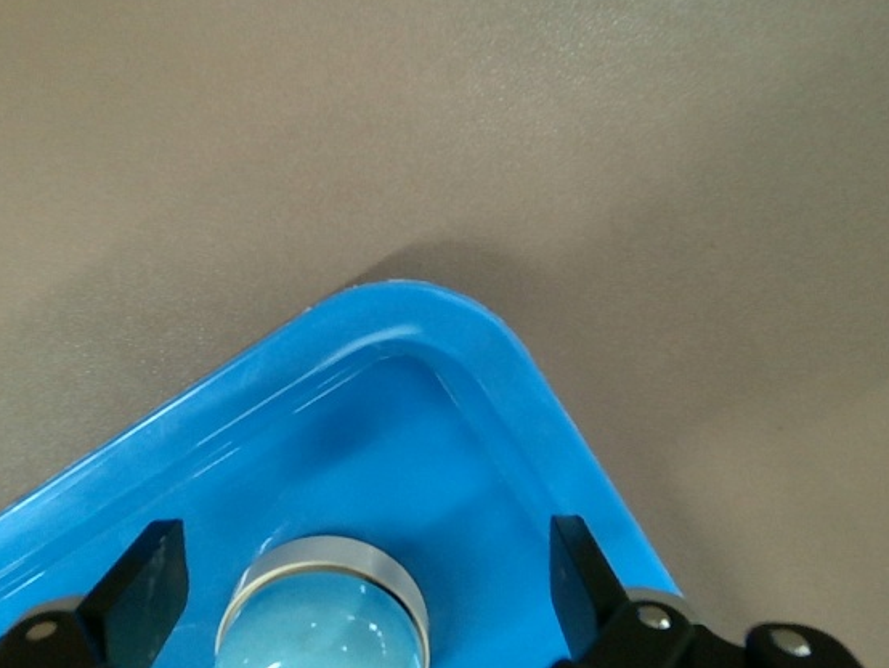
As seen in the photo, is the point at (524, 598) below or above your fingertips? below
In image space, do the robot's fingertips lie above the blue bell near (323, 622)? yes
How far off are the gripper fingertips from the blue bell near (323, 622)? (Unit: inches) 1.0
